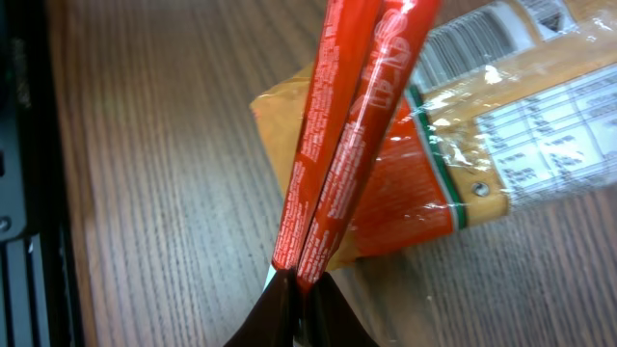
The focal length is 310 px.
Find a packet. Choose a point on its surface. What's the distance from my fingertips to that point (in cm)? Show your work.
Where the fingertips would meet: pixel (305, 287), depth ≈ 9.5 cm
Packet: pixel (499, 146), depth ≈ 11.4 cm
Forward = object depth − fingertip depth = 11.4 − 9.5 = 1.9 cm
Right of the fingertips ≈ 7.1 cm
Down from the fingertips ≈ -4.4 cm
Straight-line distance = √(forward² + right² + down²) = √(1.9² + 7.1² + (-4.4)²) = 8.6 cm
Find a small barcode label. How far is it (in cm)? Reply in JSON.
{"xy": [469, 42], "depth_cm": 12.1}
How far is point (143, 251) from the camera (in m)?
0.190
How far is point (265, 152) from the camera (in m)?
0.172
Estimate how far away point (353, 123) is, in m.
0.073
